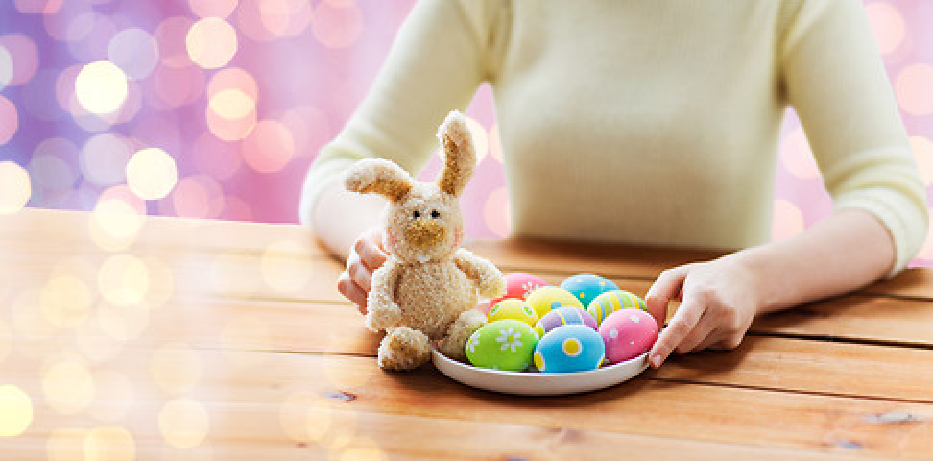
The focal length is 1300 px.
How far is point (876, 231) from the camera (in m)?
1.330
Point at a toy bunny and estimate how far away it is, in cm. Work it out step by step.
Location: (425, 256)
Edge pixels: (423, 363), (452, 112)
Span in the image = √((452 − 423)² + (363 − 112)²) = 253 px
True span ≈ 21.0 cm
Depth = focal length × true span / span in the image = 1300 × 21.0 / 253 = 107.9 cm
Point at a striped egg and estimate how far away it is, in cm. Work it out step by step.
Location: (563, 319)
Edge pixels: (534, 325), (592, 315)
Span in the image = √((592 − 534)² + (325 − 315)²) = 59 px
True span ≈ 4.9 cm
Depth = focal length × true span / span in the image = 1300 × 4.9 / 59 = 108.0 cm
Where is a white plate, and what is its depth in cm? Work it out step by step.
Location: (538, 379)
Edge pixels: (434, 365), (644, 369)
Span in the image = √((644 − 434)² + (369 − 365)²) = 210 px
True span ≈ 16.6 cm
Depth = focal length × true span / span in the image = 1300 × 16.6 / 210 = 102.8 cm
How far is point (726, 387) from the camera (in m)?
1.065
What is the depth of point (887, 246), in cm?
132.8
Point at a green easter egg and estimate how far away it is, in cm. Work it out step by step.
Location: (502, 346)
Edge pixels: (467, 350), (536, 340)
Span in the image = √((536 − 467)² + (350 − 340)²) = 70 px
True span ≈ 5.6 cm
Depth = focal length × true span / span in the image = 1300 × 5.6 / 70 = 104.0 cm
